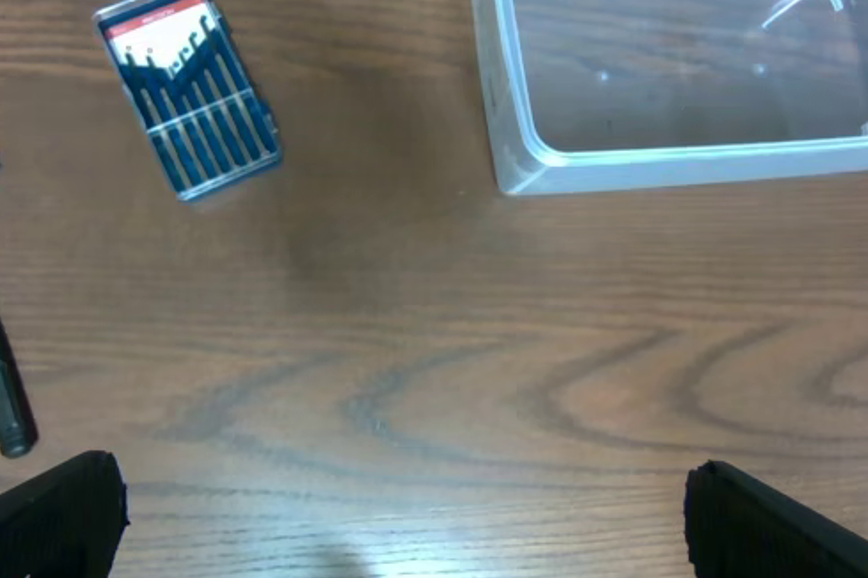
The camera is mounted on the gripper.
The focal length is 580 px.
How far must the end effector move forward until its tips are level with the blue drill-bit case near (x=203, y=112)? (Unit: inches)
It's 11.5 in.
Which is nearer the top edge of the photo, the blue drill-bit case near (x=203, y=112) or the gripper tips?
The blue drill-bit case near (x=203, y=112) is closer to the top edge than the gripper tips.
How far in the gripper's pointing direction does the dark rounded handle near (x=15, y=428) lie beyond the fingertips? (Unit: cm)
About 17.9 cm, forward only.
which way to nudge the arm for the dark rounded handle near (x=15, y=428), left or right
I'm going with left.
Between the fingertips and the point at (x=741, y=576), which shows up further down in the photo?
In the photo, the point at (x=741, y=576) appears further down.
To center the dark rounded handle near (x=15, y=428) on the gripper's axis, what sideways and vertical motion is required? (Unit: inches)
You'd move 8.6 in left and 5.5 in down.
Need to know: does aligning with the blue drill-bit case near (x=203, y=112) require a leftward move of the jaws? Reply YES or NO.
YES
